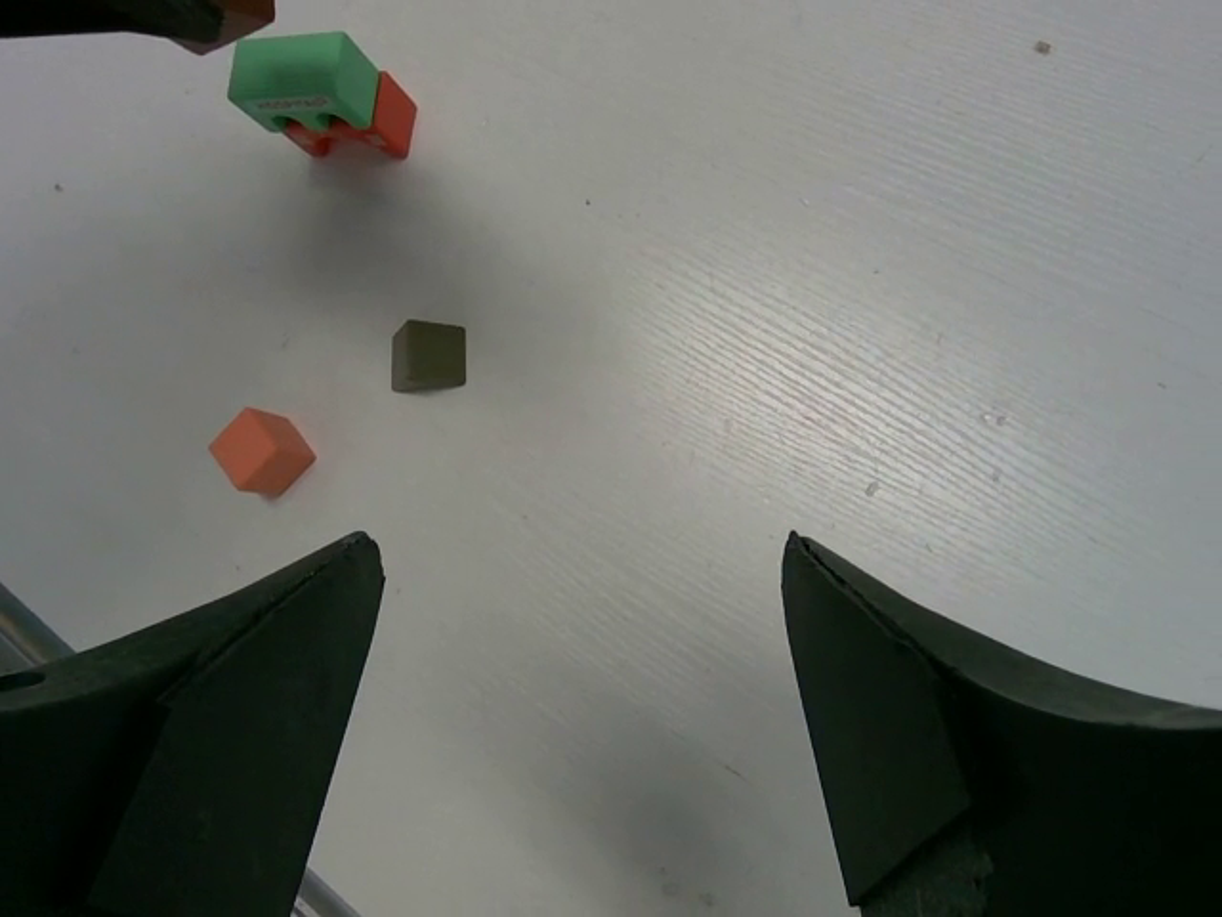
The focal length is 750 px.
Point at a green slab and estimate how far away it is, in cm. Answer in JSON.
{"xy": [312, 81], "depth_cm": 32.9}
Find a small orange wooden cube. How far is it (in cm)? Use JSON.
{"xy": [260, 449], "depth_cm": 35.1}
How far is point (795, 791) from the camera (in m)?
0.300
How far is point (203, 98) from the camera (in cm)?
42.4
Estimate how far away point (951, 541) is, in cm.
29.6
